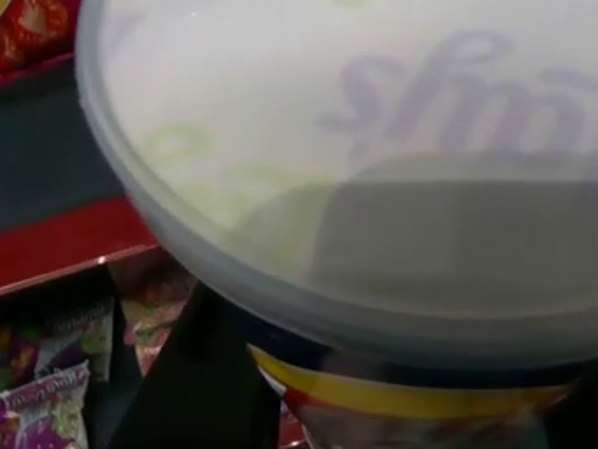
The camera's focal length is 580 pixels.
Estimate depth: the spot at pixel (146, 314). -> Somewhere near 79.4 cm.
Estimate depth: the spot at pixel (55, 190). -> Somewhere near 39.4 cm.
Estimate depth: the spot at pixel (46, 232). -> Somewhere near 38.0 cm.
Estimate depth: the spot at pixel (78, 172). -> Somewhere near 40.0 cm.
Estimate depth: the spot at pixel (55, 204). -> Somewhere near 38.4 cm.
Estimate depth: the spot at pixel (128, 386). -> Somewhere near 75.2 cm.
